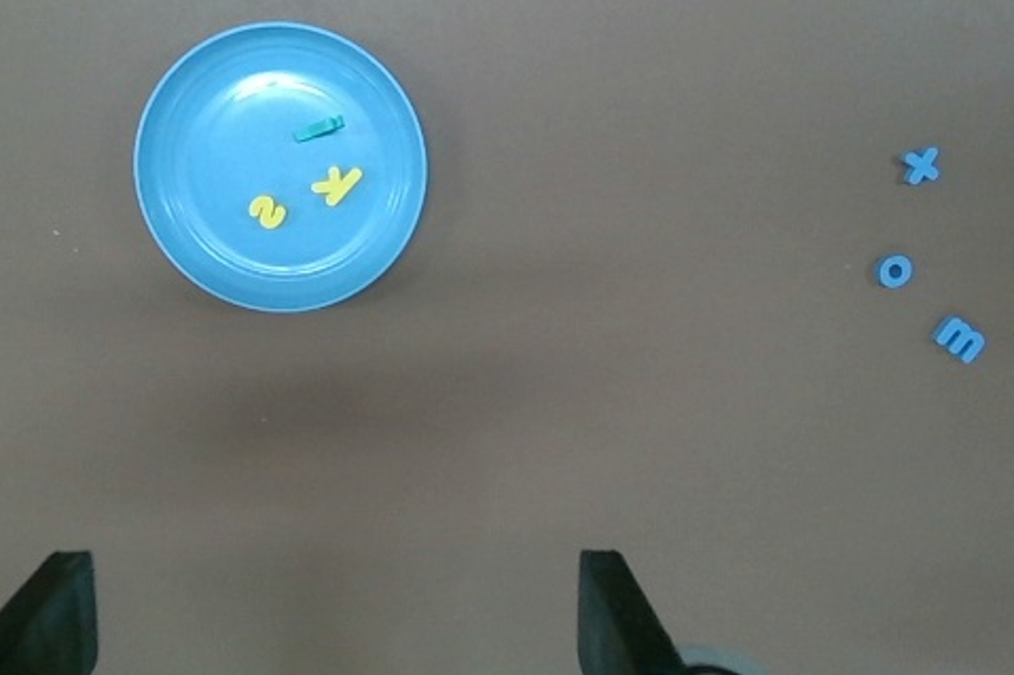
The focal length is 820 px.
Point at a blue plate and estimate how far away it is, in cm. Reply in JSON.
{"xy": [280, 138], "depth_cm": 56.8}
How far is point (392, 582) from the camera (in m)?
0.65
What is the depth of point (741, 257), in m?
0.61
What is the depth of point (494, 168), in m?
0.59
